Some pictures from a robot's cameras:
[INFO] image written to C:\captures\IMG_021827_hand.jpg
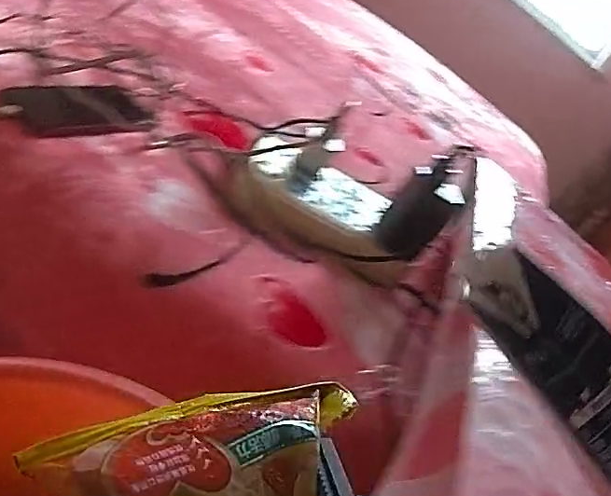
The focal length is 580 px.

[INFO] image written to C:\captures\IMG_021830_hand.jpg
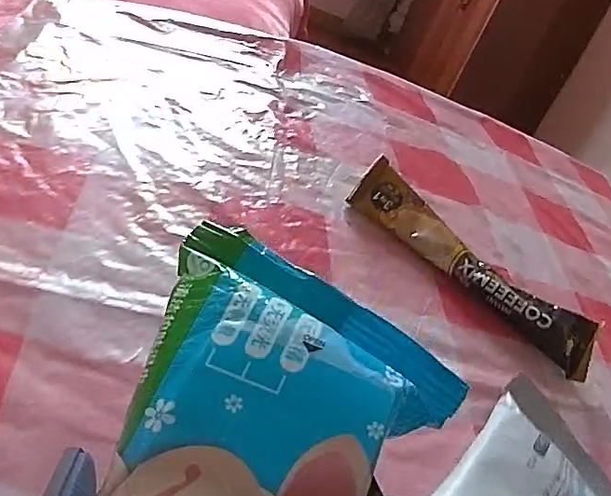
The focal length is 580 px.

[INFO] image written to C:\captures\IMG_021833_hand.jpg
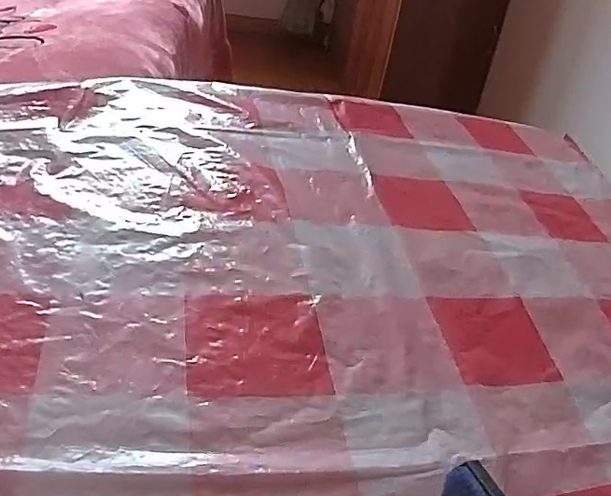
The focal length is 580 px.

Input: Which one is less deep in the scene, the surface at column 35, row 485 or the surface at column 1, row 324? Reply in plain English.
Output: Should be the surface at column 35, row 485.
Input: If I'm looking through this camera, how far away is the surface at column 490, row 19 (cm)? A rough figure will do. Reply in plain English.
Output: I'd say 146 centimeters.
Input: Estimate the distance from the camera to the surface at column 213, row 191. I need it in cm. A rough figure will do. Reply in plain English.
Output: About 31 centimeters from the camera.
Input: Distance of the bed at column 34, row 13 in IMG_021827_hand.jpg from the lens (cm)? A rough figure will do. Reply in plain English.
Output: I'd estimate 53 centimeters.
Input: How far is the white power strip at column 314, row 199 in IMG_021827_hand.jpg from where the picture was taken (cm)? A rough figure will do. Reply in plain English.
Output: The depth is 46 centimeters.
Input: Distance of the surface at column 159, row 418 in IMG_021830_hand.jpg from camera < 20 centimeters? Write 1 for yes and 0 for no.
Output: 1
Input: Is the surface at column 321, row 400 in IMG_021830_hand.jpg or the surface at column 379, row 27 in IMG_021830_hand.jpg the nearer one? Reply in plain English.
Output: The surface at column 321, row 400 in IMG_021830_hand.jpg is the nearer one.
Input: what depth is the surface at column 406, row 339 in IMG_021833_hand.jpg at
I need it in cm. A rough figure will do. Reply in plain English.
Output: 24 centimeters or so.
